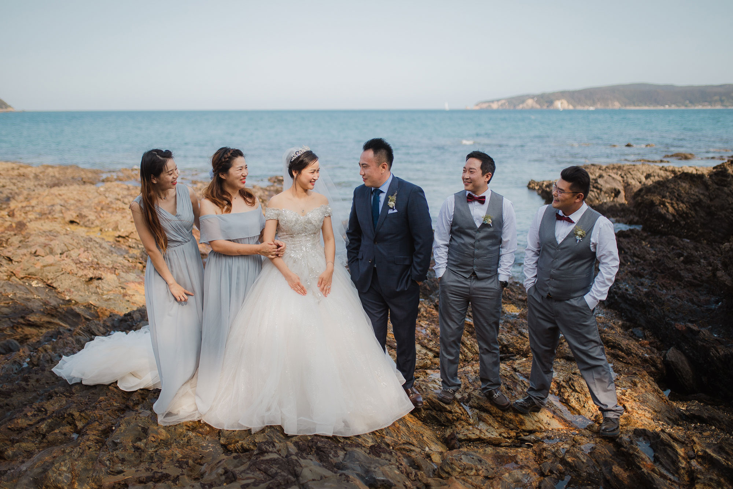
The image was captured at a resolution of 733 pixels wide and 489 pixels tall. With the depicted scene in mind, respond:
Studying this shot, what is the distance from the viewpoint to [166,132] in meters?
57.6

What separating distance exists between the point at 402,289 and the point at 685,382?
11.6ft

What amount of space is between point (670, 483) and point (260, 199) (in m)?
14.1

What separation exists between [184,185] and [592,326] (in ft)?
12.5

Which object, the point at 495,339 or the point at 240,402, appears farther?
the point at 495,339

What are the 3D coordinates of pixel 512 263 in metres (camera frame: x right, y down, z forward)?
(1.34, 0.17, 3.94)

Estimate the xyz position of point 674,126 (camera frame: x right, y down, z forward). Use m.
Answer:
(40.17, -15.44, 56.28)

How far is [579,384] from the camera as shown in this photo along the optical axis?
4504 millimetres

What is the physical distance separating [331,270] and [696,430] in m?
3.63

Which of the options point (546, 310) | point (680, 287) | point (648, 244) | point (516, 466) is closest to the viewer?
point (516, 466)

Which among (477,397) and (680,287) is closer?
(477,397)

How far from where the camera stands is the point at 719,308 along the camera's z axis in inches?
230

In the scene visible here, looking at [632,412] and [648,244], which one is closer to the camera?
[632,412]

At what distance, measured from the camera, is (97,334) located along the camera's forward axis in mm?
5613

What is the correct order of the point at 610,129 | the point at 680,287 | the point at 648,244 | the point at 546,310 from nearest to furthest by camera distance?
the point at 546,310 → the point at 680,287 → the point at 648,244 → the point at 610,129

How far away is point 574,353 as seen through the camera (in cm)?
387

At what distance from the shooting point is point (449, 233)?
419cm

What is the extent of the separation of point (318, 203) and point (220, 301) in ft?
4.08

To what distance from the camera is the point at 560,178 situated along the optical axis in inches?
147

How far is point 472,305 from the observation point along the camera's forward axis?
415cm

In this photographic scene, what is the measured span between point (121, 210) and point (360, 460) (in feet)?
36.2

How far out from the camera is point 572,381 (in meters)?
4.56

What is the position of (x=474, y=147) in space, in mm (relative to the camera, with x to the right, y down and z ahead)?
(9034, -8157, 36250)
